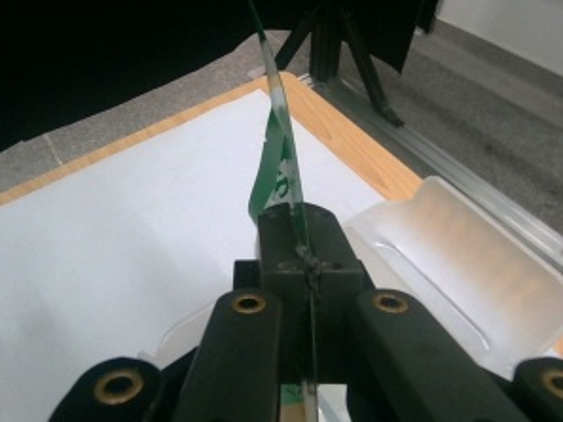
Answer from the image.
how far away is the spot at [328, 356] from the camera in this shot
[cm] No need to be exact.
8
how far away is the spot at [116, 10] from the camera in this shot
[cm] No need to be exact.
108
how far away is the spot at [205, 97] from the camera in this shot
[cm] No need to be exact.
146
